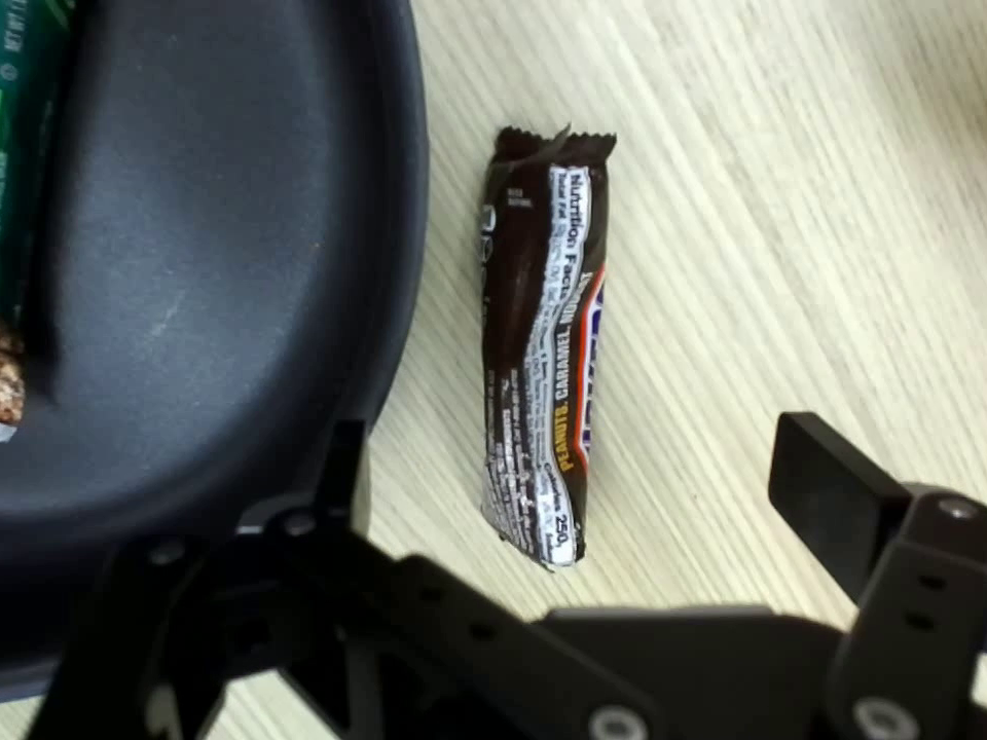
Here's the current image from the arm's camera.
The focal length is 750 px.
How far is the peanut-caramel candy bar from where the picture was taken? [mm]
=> 205
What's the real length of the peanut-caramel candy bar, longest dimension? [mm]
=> 116
